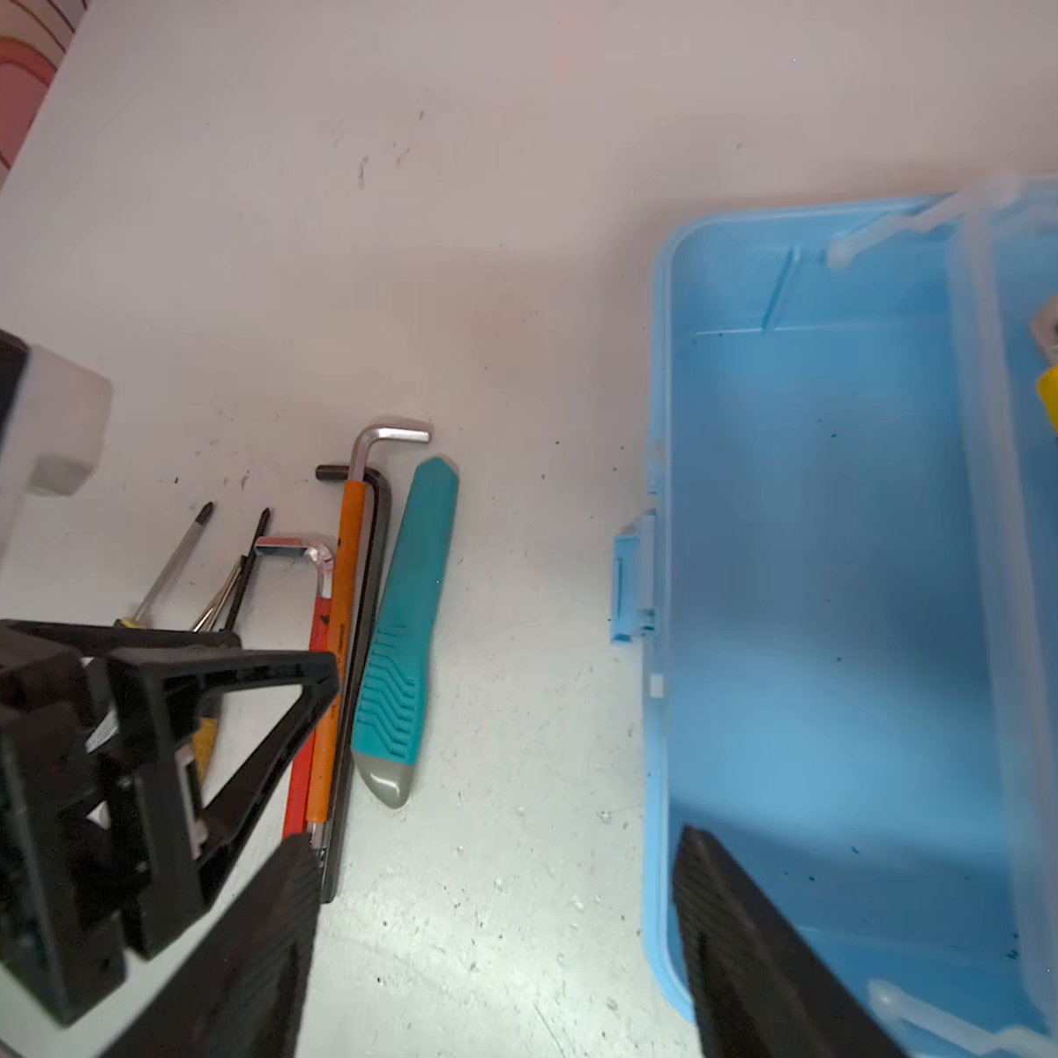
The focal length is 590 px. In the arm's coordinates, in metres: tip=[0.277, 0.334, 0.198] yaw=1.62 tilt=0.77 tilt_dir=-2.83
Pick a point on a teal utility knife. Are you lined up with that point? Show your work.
Teal utility knife: at (393, 685)
Going straight down, the gripper lands at: (582, 760)
Gap right in the image ≈ -0.087 m
Gap up in the image ≈ 0.031 m
Image right, in the arm's axes = (cos(yaw), sin(yaw)) = (cos(1.62), sin(1.62)) = (-0.049, 0.999)
Image up, in the arm's axes = (-sin(yaw), cos(yaw)) = (-0.999, -0.049)
Move = gap right * image right + gap up * image up = -0.087 * (-0.049, 0.999) + 0.031 * (-0.999, -0.049) = (-0.027, -0.088) m
New position = tip + move = (0.277, 0.334) + (-0.027, -0.088) = (0.250, 0.246) m
Distance to move = sqrt((-0.027)^2 + (-0.088)^2) = 0.092 m
Lined up (within 0.02 m)? 0.092 >= 0.02, so no
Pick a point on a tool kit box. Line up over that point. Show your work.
Tool kit box: at (917, 729)
Going straight down, the gripper lands at: (582, 760)
Gap right in the image ≈ 0.137 m
Gap up in the image ≈ 0.013 m
Image right, in the arm's axes = (cos(yaw), sin(yaw)) = (cos(1.62), sin(1.62)) = (-0.049, 0.999)
Image up, in the arm's axes = (-sin(yaw), cos(yaw)) = (-0.999, -0.049)
Move = gap right * image right + gap up * image up = 0.137 * (-0.049, 0.999) + 0.013 * (-0.999, -0.049) = (-0.020, 0.136) m
New position = tip + move = (0.277, 0.334) + (-0.020, 0.136) = (0.257, 0.470) m
Distance to move = sqrt((-0.020)^2 + 0.136^2) = 0.137 m
Lined up already (within 0.02 m)? 0.137 >= 0.02, so no
